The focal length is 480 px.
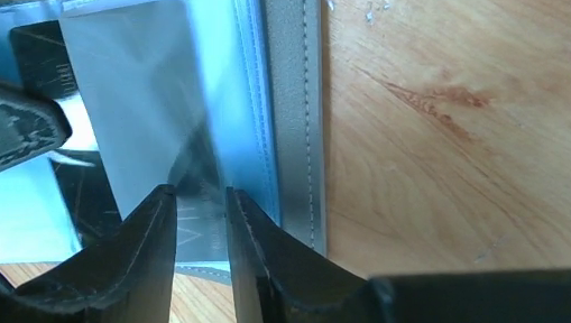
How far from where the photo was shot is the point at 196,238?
0.15m

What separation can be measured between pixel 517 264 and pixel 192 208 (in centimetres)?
8.8

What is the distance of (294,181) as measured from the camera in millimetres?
140

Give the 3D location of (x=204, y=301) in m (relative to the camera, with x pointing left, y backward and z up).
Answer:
(0.030, -0.179, -0.052)

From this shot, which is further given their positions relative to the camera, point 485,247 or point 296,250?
point 485,247

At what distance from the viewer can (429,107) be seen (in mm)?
123

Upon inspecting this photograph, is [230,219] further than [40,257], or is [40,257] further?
[40,257]

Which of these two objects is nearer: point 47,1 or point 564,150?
point 564,150

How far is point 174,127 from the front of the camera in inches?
5.57

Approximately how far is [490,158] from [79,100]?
0.386 ft

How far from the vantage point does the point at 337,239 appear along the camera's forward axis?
0.479 feet

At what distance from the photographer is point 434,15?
0.380ft

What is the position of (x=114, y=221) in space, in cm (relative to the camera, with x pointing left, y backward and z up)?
(5.9, -16.0, -2.1)

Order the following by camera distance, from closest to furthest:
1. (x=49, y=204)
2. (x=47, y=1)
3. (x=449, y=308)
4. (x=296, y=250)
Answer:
(x=449, y=308)
(x=296, y=250)
(x=47, y=1)
(x=49, y=204)

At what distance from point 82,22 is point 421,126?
10.1 centimetres

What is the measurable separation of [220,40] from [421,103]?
0.05 m

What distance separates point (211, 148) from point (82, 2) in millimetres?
59

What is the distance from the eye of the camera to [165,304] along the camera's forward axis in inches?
4.67

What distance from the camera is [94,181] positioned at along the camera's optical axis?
155 millimetres

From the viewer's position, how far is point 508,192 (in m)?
0.12

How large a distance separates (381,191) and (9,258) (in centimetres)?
13.7

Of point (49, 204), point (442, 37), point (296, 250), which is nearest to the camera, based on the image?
point (296, 250)

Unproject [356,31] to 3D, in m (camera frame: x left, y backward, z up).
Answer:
(-0.017, -0.125, 0.033)
